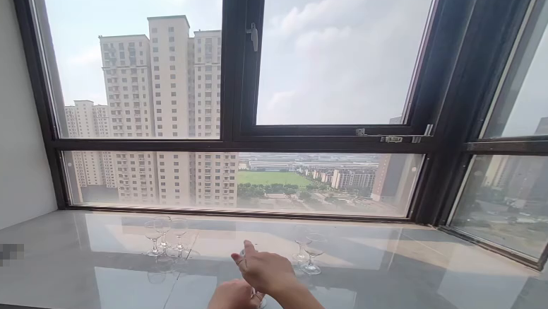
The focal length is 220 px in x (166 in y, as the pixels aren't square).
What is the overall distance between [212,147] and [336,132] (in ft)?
1.711

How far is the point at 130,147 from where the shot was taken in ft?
3.245

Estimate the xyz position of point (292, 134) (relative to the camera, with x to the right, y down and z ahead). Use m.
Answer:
(0.068, -0.108, 1.040)

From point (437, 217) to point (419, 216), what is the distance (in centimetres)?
5.4

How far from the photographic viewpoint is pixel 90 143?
0.944m

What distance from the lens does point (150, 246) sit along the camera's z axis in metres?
0.585

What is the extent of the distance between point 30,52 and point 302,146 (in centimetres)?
126.4

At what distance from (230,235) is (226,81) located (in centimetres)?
79.8

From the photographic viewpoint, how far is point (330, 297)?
3.737ft

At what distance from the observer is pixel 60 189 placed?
0.885 meters

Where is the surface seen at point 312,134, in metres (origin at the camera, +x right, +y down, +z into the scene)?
(0.149, -0.106, 1.053)

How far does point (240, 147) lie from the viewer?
0.979 meters

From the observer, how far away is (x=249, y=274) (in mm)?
342

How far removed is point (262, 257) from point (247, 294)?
0.123m

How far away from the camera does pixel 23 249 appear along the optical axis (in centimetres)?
43.4

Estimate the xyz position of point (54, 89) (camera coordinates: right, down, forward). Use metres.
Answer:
(-0.977, -0.410, 0.856)

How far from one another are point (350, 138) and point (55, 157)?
138.5 cm

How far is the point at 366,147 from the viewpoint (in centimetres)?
111.3
